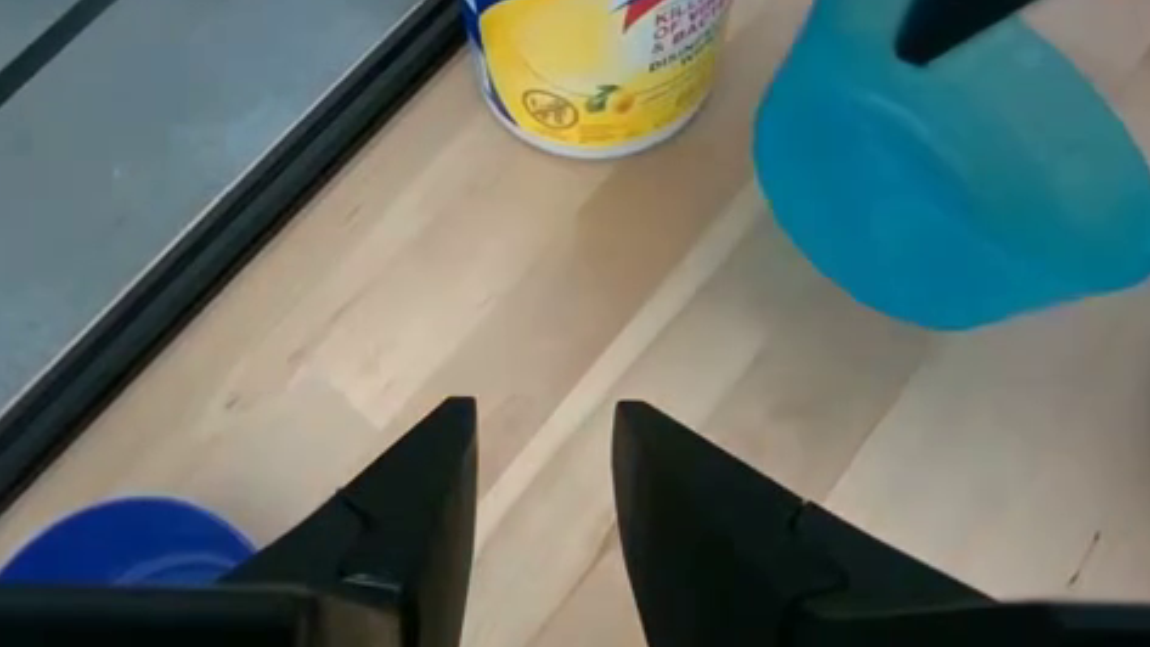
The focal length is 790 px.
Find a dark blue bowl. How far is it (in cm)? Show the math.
Location: (122, 543)
Edges: (27, 539), (251, 539)
Apparent span = 251 - 27 = 224 px
Actual span ≈ 7.0 cm
Depth = focal length × actual span / apparent span = 790 × 7.0 / 224 = 24.7 cm
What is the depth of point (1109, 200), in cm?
23.0
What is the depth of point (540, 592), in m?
0.27
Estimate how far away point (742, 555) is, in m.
0.07
